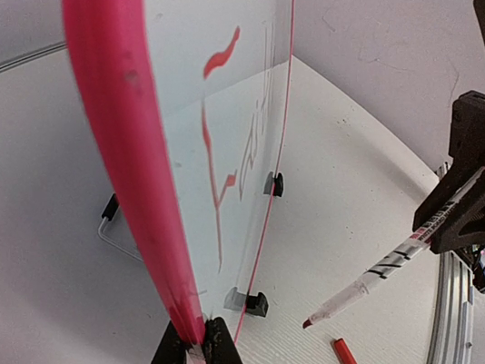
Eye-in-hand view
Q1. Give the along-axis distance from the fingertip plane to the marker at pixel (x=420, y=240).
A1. 2.9 centimetres

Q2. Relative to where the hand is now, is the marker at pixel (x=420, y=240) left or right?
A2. right

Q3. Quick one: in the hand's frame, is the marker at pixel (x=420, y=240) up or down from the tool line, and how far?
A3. 0.9 centimetres up

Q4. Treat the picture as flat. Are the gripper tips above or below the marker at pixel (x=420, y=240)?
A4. below

